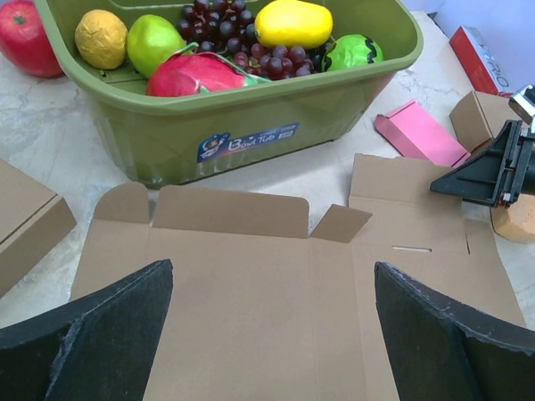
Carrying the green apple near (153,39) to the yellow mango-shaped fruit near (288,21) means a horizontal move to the right in the frame.
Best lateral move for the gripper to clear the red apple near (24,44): right.
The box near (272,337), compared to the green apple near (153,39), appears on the right side in the image.
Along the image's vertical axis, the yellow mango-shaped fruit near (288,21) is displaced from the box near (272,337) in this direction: up.
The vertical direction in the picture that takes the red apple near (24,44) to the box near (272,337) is down.
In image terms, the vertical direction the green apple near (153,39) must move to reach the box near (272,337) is down.
